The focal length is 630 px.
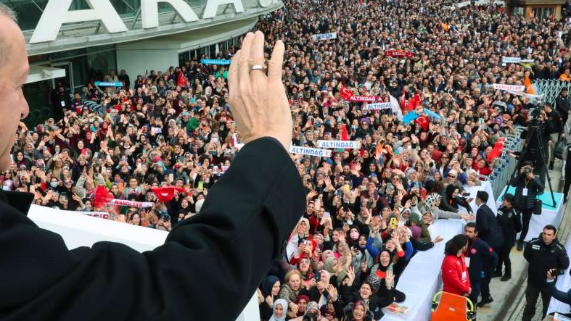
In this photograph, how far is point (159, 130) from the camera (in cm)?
1460

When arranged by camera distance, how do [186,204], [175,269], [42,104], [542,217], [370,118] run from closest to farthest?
[175,269] → [186,204] → [542,217] → [370,118] → [42,104]

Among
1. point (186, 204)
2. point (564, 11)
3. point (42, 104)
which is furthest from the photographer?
point (564, 11)

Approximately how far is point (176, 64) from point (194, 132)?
9.78m

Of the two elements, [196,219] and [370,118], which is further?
[370,118]

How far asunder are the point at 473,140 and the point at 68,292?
529 inches

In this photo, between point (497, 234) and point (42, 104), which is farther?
point (42, 104)

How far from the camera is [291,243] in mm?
8871

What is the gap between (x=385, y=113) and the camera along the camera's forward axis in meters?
16.2

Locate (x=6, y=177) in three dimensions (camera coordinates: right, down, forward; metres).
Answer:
(-5.13, 0.31, 11.35)

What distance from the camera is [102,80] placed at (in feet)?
73.1

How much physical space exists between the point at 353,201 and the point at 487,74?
11.4 meters

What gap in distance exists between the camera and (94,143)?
46.5ft

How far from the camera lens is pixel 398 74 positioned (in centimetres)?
2174

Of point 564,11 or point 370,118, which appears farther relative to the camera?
point 564,11

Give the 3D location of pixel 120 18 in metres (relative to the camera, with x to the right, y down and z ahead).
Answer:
(-5.41, -4.66, 20.82)

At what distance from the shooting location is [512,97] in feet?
60.3

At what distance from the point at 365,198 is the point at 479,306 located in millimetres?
2426

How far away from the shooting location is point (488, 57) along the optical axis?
24.1 meters

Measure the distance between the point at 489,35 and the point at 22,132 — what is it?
23.8m

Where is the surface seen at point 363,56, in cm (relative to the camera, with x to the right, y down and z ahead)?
(316, -424, 2671)

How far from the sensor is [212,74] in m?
23.5

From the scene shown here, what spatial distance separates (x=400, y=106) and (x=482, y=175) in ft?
18.5
